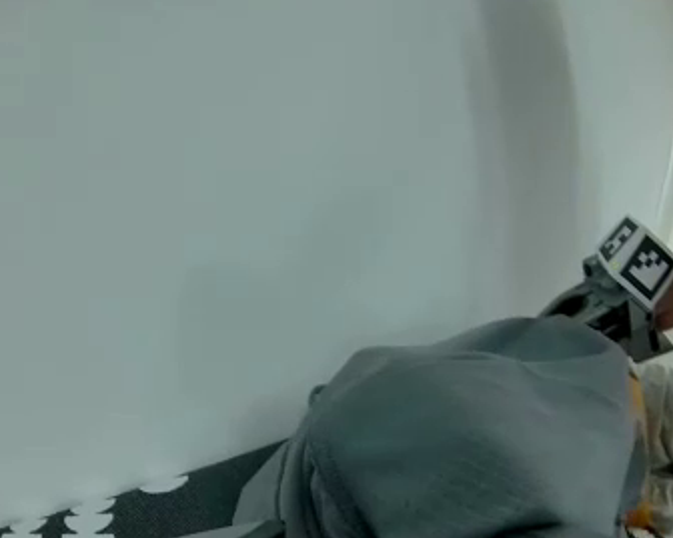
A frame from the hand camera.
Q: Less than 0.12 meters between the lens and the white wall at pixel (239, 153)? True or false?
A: false
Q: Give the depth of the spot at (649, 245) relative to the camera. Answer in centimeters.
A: Estimated at 24.3 centimeters.
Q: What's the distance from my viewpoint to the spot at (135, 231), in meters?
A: I'd estimate 0.247 meters.
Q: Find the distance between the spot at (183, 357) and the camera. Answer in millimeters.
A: 276 millimeters from the camera.
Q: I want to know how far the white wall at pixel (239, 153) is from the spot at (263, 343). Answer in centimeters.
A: About 18.3 centimeters.
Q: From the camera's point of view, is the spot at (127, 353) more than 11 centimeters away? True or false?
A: true
